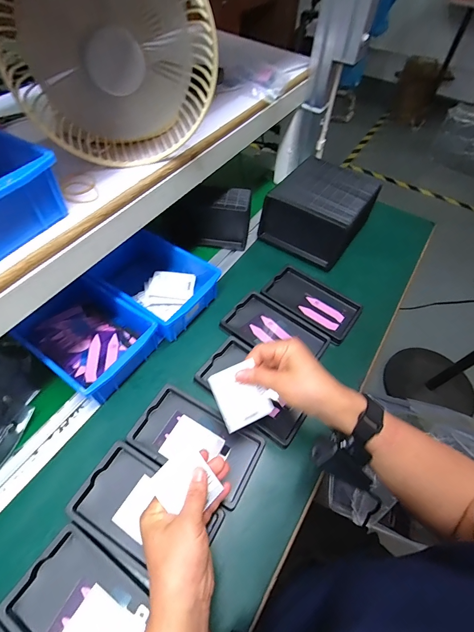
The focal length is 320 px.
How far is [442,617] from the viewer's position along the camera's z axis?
200 mm

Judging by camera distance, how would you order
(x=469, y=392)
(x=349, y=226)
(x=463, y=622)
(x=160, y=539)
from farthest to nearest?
(x=469, y=392), (x=349, y=226), (x=160, y=539), (x=463, y=622)

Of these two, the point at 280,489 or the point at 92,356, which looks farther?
the point at 92,356

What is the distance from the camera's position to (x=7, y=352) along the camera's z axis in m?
0.482

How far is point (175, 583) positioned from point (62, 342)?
0.353 metres

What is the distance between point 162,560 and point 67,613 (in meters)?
0.157

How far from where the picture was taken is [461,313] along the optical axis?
40.37 inches

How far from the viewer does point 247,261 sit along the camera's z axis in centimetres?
65.9

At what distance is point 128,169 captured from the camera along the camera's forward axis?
14.96 inches

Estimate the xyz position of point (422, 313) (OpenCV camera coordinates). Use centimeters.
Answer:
(63.8, -0.7, 110.9)

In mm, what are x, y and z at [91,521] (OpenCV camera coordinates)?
(-164, 232, 364)

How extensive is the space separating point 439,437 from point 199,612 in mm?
637

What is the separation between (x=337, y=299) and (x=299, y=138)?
0.359m

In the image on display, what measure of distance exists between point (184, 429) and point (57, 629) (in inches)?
8.80

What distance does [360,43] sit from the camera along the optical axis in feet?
1.688

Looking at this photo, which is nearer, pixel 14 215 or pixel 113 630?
pixel 14 215

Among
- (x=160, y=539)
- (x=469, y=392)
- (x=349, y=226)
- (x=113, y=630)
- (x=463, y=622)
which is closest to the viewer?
(x=463, y=622)

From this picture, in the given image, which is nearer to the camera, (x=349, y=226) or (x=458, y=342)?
(x=349, y=226)

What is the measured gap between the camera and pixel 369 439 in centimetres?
34.9

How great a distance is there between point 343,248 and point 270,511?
0.443 meters

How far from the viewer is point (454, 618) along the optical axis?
196mm

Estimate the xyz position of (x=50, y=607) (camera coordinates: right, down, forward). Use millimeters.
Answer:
(-190, 296, 328)

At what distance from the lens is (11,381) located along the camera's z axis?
1.495 feet
